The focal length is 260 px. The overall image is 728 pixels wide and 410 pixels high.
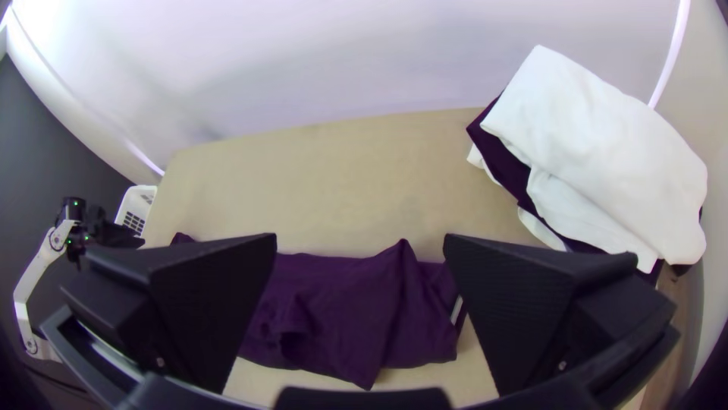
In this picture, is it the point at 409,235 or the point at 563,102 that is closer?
the point at 563,102

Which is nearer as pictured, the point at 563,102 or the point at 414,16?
the point at 563,102

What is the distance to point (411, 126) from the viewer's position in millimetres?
446

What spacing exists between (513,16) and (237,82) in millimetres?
608

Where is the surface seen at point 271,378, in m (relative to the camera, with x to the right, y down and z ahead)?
(-0.143, 0.312, 0.287)

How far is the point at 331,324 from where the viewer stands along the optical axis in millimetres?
305

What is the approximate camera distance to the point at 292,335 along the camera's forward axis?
0.305 m

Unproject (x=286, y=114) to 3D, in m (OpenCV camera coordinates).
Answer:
(-0.200, -0.153, 0.635)

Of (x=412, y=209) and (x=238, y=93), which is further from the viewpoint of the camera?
(x=238, y=93)

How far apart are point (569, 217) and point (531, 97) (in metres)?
0.135

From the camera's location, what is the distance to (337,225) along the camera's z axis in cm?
39.5

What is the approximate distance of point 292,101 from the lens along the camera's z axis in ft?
1.944

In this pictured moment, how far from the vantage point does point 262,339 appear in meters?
0.318

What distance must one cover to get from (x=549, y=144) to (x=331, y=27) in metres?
0.397

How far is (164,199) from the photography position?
0.618 meters

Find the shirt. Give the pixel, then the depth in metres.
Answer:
(342, 318), 0.304 metres

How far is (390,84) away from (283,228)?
0.350 metres

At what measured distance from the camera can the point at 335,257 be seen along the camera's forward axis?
0.364 meters
